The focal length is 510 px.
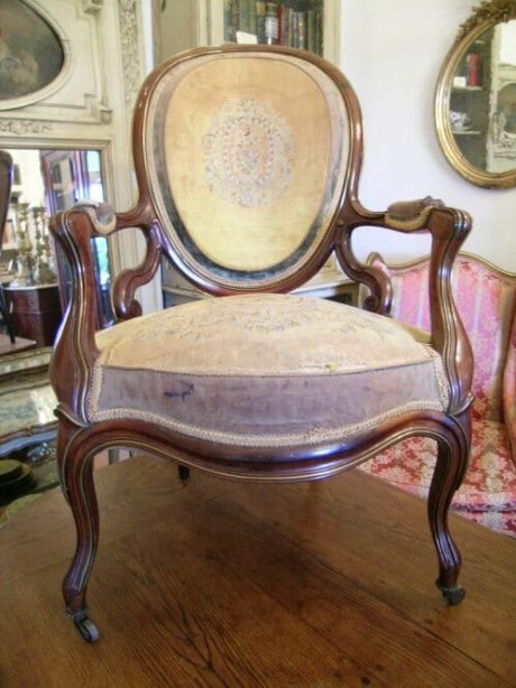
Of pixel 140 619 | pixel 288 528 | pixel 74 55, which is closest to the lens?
pixel 140 619

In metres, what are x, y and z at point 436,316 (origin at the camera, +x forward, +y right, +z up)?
(0.73, 0.26, 0.04)

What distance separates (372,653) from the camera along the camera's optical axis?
0.69 m

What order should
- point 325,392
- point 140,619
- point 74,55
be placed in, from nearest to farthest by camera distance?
point 325,392 < point 140,619 < point 74,55

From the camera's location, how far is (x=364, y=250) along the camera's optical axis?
7.09 ft

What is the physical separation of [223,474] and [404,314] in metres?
1.20

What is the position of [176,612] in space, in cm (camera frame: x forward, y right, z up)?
(78, -12, -41)

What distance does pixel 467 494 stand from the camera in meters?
1.19

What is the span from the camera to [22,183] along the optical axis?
166 centimetres

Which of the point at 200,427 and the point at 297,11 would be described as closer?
the point at 200,427

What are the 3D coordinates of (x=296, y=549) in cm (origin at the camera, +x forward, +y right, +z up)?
(93, 7, -37)

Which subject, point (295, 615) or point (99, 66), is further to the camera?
point (99, 66)

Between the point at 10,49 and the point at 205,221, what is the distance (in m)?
0.92

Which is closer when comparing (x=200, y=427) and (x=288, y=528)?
(x=200, y=427)

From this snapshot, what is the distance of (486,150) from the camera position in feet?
5.69

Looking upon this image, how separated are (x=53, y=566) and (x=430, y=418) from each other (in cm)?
68

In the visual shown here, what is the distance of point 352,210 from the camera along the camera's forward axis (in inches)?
41.1

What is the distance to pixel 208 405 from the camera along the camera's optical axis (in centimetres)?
64

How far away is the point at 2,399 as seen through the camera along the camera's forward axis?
4.78ft

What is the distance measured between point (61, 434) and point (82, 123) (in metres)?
1.28

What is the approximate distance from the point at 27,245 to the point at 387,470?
1.37 meters

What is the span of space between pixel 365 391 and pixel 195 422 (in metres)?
0.22

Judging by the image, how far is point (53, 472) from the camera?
1.76 m
